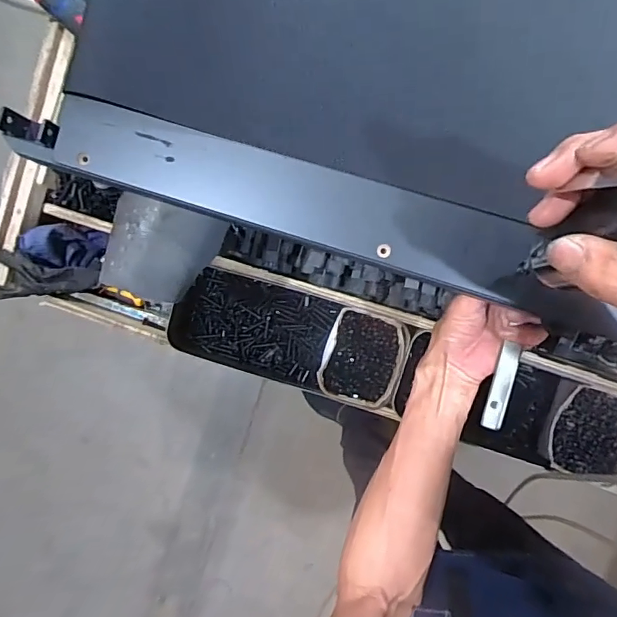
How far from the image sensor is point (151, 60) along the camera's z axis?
408mm

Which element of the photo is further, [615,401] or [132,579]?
[132,579]

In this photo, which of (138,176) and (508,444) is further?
(508,444)

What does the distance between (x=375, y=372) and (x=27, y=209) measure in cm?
54.4

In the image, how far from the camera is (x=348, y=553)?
0.456m

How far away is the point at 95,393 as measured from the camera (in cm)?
111.5

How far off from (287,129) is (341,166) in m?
0.066

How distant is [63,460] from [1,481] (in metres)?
0.125

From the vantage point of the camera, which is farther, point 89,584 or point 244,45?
point 89,584

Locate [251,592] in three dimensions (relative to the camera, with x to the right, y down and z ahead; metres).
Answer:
(-0.153, 0.757, 1.313)

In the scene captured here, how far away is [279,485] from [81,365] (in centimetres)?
61.2

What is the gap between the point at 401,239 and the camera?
0.395m

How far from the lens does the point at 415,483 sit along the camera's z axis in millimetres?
461

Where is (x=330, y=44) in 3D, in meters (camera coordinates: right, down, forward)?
(0.020, -0.237, 0.441)

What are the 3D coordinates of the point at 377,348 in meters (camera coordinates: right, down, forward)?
(0.095, 0.054, 0.677)

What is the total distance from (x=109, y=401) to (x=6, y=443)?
220mm

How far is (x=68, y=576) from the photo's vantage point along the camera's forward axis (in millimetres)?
1221

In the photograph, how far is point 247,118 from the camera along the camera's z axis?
1.384 ft

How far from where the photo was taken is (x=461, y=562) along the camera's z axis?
68.0 centimetres

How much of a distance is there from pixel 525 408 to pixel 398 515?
29.9cm

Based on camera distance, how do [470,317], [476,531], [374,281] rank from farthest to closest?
[476,531]
[374,281]
[470,317]

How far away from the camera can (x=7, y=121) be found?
0.426 metres

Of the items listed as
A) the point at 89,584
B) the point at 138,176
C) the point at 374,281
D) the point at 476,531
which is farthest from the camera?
the point at 89,584
